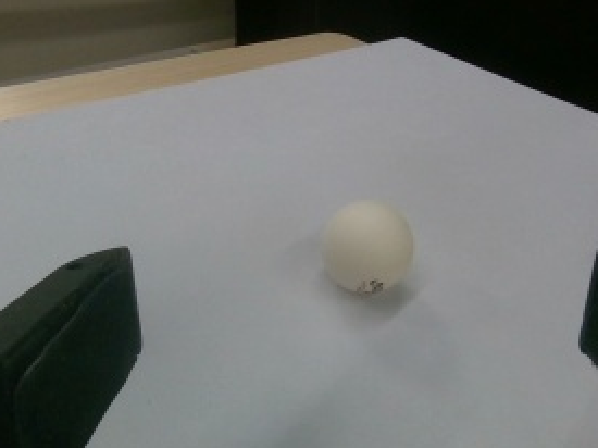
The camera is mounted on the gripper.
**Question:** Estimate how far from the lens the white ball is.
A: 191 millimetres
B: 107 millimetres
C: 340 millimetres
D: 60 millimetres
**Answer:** A

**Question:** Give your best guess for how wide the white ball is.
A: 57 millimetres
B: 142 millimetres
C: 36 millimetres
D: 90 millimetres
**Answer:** C

